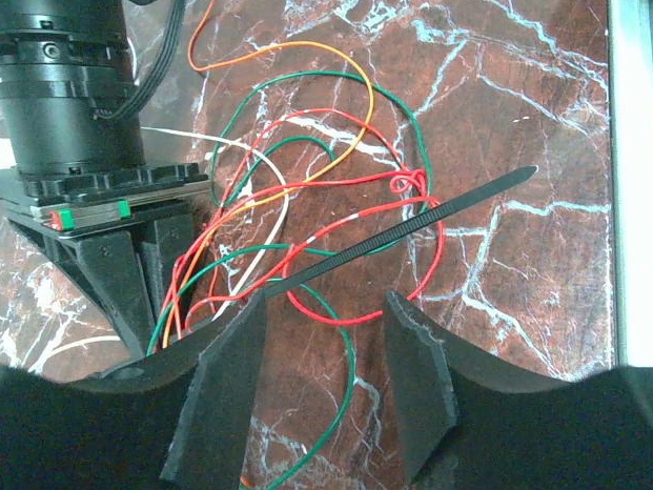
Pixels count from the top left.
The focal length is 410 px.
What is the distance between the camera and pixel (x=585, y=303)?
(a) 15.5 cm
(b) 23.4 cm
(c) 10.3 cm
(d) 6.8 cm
(a) 15.5 cm

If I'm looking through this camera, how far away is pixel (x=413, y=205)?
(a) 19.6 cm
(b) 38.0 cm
(a) 19.6 cm

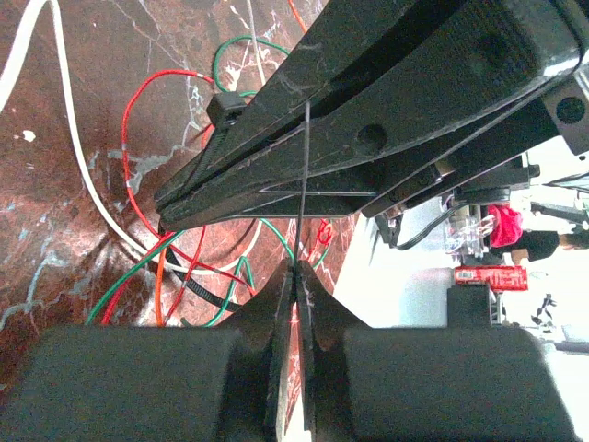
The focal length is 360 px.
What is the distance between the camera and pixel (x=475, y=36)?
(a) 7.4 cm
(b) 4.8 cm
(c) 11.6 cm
(a) 7.4 cm

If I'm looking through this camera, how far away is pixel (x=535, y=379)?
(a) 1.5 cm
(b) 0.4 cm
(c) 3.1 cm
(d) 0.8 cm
(c) 3.1 cm

